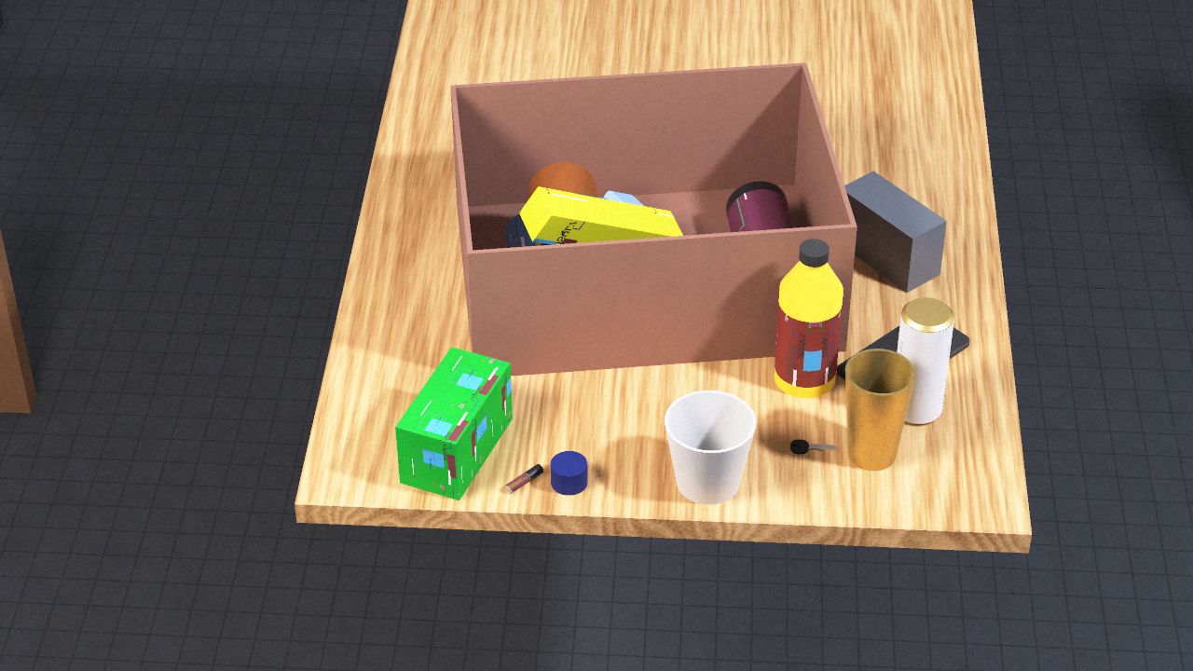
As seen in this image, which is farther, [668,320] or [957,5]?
[957,5]

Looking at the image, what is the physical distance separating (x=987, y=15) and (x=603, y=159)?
2.156 meters

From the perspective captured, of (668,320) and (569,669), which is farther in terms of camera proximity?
(569,669)

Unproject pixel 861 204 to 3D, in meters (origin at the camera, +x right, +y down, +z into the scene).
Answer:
(0.293, -0.145, 2.564)

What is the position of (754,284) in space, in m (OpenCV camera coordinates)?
(0.165, -0.053, 2.416)

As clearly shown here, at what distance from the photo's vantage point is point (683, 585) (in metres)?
3.458

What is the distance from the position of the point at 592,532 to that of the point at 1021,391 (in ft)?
5.314

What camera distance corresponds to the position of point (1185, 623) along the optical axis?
339.7 cm

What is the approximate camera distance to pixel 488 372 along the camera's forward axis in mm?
2349

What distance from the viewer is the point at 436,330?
2520 millimetres

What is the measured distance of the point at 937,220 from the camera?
253.9 centimetres

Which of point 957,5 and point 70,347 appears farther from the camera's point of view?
point 70,347

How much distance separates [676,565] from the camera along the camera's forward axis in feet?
11.449

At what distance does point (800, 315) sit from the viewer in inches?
93.06

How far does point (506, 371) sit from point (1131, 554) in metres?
1.487

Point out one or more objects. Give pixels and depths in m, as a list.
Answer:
- cup (876, 405): 2.281 m
- bottle (808, 324): 2.369 m

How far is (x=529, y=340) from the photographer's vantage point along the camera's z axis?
7.982 feet

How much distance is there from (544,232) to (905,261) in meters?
0.422
